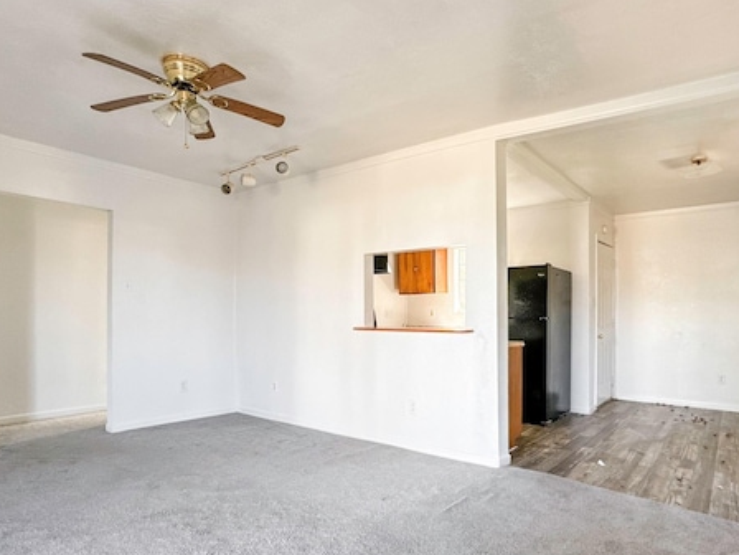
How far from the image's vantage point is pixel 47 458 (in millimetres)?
3632

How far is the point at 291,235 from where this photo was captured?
17.3 ft

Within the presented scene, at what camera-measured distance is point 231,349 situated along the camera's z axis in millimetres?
5691

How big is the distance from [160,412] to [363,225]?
295cm

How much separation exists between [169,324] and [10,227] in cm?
213

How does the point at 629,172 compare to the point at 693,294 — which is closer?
the point at 629,172

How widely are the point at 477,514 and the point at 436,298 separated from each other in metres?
3.98

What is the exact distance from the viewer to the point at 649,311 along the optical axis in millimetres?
6904

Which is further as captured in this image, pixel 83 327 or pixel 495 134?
pixel 83 327

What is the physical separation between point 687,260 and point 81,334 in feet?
25.9

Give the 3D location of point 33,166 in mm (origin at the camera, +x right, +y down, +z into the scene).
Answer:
(-3005, -985, 4125)

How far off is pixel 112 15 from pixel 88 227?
4177 mm

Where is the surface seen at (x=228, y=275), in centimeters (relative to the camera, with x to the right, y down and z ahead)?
(-175, -2, 574)

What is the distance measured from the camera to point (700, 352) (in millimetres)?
6498

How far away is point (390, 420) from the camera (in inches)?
171

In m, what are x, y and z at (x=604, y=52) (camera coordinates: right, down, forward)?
(1.27, -1.22, 2.83)

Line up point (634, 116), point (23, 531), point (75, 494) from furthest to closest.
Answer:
point (634, 116) → point (75, 494) → point (23, 531)

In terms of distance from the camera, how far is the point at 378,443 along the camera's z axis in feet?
14.1

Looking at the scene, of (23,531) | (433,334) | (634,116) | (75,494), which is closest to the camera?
(23,531)

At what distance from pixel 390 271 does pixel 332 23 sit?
303 centimetres

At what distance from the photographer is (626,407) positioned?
250 inches

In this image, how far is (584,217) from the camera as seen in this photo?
6.04 m

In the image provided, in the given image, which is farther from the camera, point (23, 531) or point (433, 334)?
point (433, 334)
